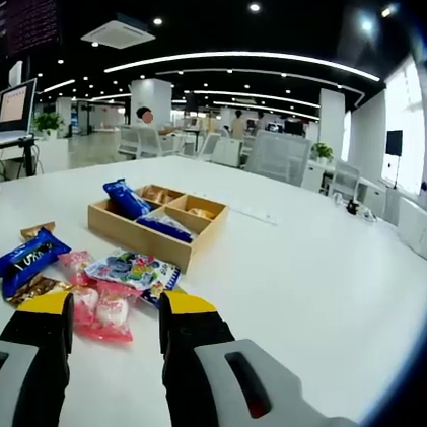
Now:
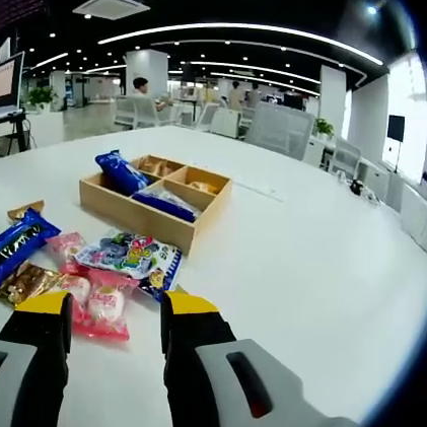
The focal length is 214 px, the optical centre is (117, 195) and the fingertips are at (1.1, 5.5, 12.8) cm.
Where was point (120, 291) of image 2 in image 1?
[125, 299]
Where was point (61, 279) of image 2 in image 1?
[72, 289]
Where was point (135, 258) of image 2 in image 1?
[138, 273]
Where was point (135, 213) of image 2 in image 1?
[138, 235]
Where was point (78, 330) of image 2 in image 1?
[87, 332]
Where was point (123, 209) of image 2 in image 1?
[127, 232]
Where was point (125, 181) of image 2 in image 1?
[129, 207]
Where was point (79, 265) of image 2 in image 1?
[88, 278]
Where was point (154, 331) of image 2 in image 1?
[154, 335]
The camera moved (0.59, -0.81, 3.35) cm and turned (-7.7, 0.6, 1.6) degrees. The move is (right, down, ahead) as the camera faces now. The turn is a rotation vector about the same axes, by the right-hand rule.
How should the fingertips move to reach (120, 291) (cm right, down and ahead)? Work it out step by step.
Same point in image 1: (125, 299)
Lens distortion: too large to triangulate
Estimated depth ≈ 18.1 cm
Right of the camera ≈ 0.3 cm
Down from the camera ≈ 8.7 cm
From the fingertips = (right, down, depth) - fingertips = (0.3, 8.7, 18.1) - (1.1, 5.5, 12.8) = (-0.8, 3.2, 5.3) cm
Would closing now pinch that exact spot? no
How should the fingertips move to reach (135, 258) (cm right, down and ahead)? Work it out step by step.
Same point in image 1: (138, 273)
Lens distortion: too large to triangulate
Estimated depth ≈ 21.8 cm
Right of the camera ≈ 1.9 cm
Down from the camera ≈ 6.6 cm
From the fingertips = (right, down, depth) - fingertips = (1.9, 6.6, 21.8) - (1.1, 5.5, 12.8) = (0.8, 1.1, 9.0) cm
Would closing now pinch that exact spot? no
